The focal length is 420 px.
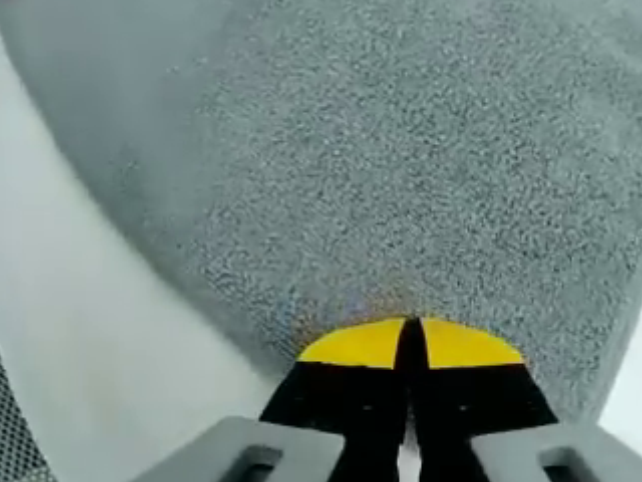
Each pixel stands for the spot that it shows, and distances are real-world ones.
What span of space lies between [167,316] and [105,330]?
26mm

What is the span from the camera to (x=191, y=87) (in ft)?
0.472

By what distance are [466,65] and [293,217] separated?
0.084 m

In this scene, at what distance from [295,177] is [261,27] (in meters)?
0.062

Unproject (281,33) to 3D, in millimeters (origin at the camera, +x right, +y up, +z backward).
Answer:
(-17, 76, -145)

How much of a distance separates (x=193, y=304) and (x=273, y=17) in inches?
4.28

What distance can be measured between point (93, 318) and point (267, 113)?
0.098 meters

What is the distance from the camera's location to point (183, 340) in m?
0.133

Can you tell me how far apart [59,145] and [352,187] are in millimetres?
118

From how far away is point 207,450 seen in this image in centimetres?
6.3

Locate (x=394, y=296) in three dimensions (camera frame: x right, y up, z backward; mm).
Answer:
(22, -17, -130)

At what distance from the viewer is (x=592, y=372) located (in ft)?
0.403

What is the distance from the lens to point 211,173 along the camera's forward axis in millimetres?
138

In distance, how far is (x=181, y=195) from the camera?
13.8 cm

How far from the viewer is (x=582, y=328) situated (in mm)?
126

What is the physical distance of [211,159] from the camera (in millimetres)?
139

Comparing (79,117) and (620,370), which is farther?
(79,117)

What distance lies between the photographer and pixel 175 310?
134mm

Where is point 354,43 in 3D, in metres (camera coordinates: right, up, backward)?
(0.011, 0.072, -0.143)
